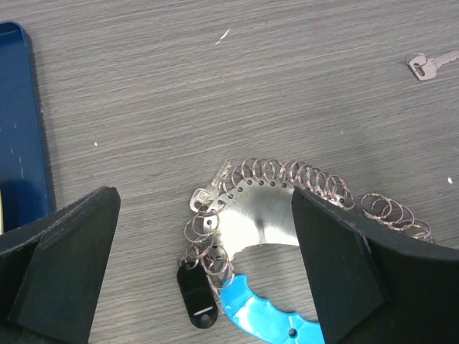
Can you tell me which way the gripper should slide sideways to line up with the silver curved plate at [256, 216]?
Right.
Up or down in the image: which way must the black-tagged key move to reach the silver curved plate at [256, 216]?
Up.
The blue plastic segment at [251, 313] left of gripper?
No.
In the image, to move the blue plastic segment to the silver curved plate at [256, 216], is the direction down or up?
Up.
